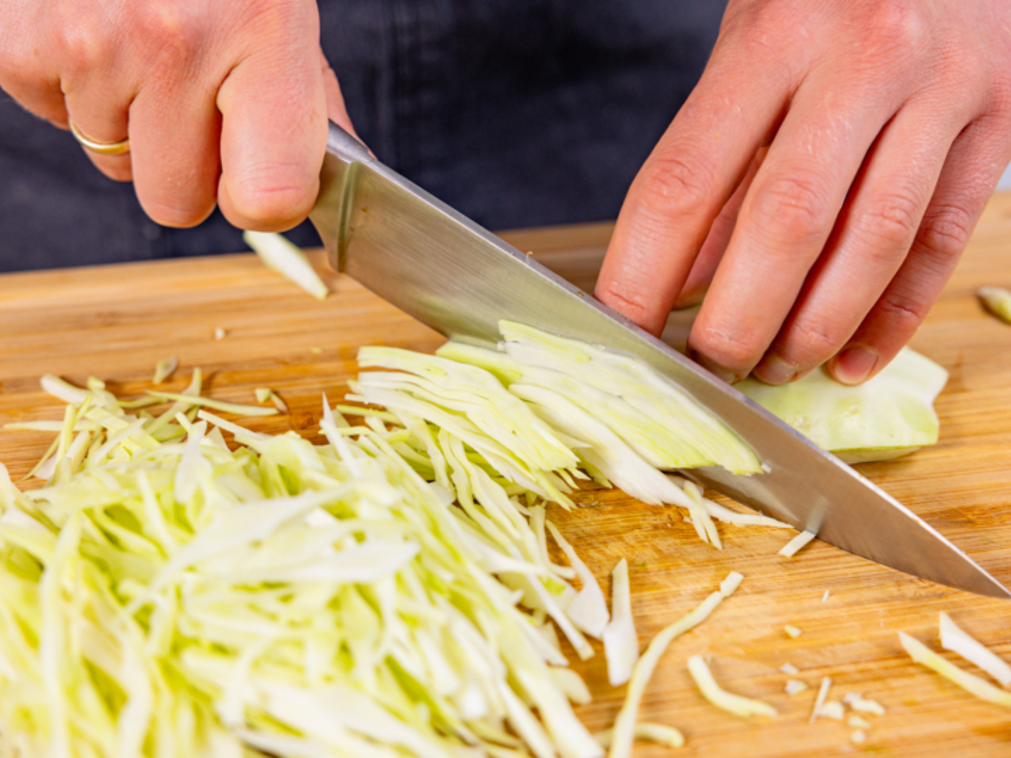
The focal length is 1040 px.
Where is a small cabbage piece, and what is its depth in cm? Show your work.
Location: (860, 407)
Endpoints: (736, 388), (933, 410)
Span in the image = √((933 − 736)² + (410 − 388)²) = 198 px
Physical span ≈ 5.4 cm
Distance from the camera = focal length × physical span / span in the image = 1040 × 5.4 / 198 = 28.4 cm
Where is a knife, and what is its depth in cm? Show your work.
Location: (530, 292)
Endpoints: (322, 180), (1007, 595)
Span in the image = √((1007 − 322)² + (595 − 180)²) = 801 px
Physical span ≈ 19.9 cm
Distance from the camera = focal length × physical span / span in the image = 1040 × 19.9 / 801 = 25.8 cm
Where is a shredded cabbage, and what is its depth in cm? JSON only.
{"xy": [993, 691], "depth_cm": 21.4}
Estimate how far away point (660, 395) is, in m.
0.26
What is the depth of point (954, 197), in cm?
26.6
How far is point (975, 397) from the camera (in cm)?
30.6
